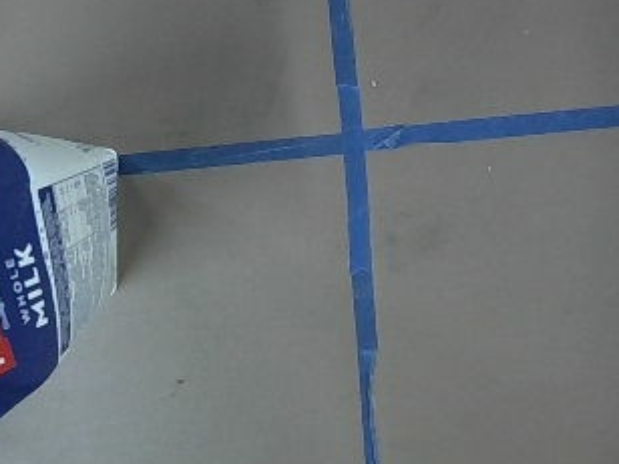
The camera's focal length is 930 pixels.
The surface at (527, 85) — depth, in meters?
0.433 meters
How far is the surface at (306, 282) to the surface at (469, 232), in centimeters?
8.1 centimeters
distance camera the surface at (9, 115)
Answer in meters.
0.429 meters
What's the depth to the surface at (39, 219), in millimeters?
307 millimeters
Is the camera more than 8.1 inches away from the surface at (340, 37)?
yes
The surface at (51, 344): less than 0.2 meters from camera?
no
